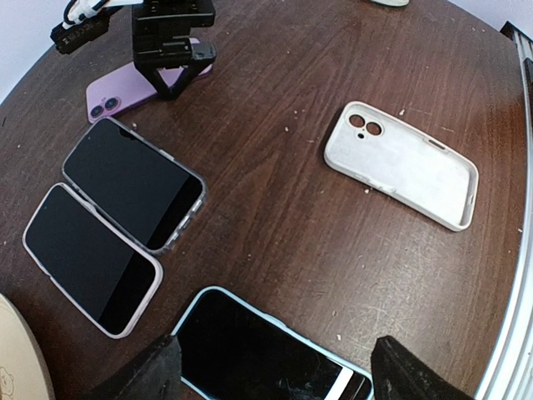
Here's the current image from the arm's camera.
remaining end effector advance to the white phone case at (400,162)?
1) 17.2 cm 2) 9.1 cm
1) 17.2 cm

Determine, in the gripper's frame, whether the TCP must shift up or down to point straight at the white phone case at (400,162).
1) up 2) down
1) up

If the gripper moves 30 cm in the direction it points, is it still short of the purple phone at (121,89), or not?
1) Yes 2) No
2) No

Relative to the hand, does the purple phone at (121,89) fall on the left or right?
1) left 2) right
1) left

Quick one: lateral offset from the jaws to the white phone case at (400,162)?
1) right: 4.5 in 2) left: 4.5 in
1) right: 4.5 in

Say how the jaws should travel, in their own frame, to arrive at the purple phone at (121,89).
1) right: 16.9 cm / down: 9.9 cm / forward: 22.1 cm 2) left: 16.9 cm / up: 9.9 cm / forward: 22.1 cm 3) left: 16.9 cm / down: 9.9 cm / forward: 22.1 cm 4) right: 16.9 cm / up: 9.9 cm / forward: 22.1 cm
2) left: 16.9 cm / up: 9.9 cm / forward: 22.1 cm

